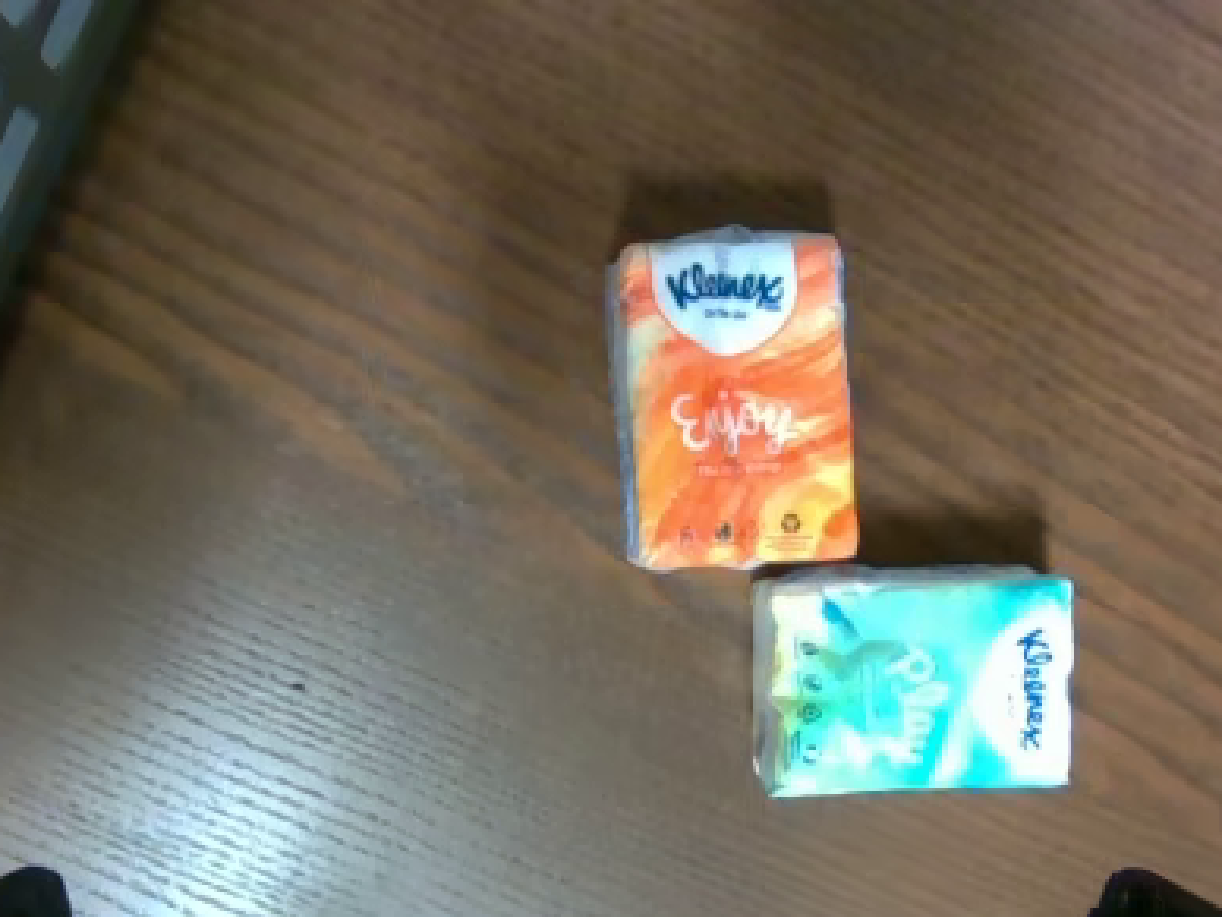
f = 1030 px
Considering only the image's vertical axis, the way the pale green packet lies from the orange Kleenex pack is down.
For horizontal centring in the image, the pale green packet has to move to the left.
